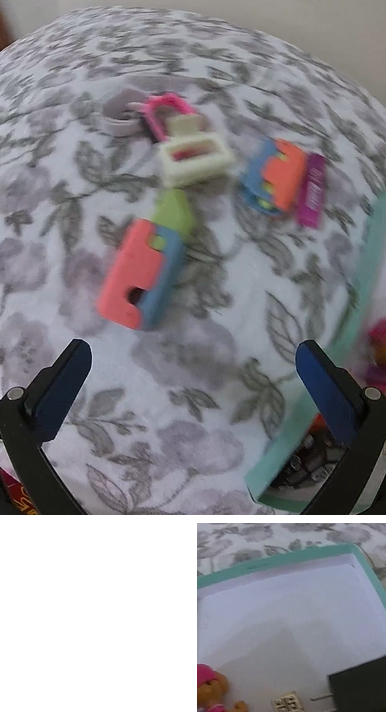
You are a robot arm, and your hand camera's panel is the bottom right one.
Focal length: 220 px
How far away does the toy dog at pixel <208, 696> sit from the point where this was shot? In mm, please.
That's 152 mm.
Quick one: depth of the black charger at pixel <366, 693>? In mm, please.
Close to 138 mm.
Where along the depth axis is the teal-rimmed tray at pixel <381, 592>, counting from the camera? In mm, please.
Looks like 198 mm.
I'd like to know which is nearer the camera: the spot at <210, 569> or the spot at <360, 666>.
I'd say the spot at <360, 666>.
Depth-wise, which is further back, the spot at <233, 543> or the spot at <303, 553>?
It's the spot at <233, 543>.
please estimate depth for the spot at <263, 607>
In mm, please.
Its depth is about 233 mm.
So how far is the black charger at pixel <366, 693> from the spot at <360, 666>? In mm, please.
Approximately 21 mm.
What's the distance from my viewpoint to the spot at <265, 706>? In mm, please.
The camera is 169 mm from the spot at <265, 706>.
